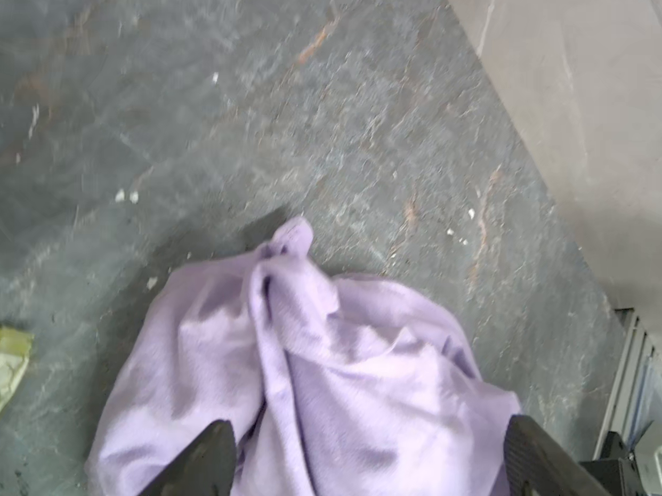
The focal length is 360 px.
In the wrist camera view, aligning the jaws with the lavender cloth at <370, 471> takes a move of 0.0 inches right and 3.0 inches down.
Ignoring sideways offset, the lavender cloth at <370, 471> is ahead of the fingertips along the gripper's pointing direction by 1.6 inches.
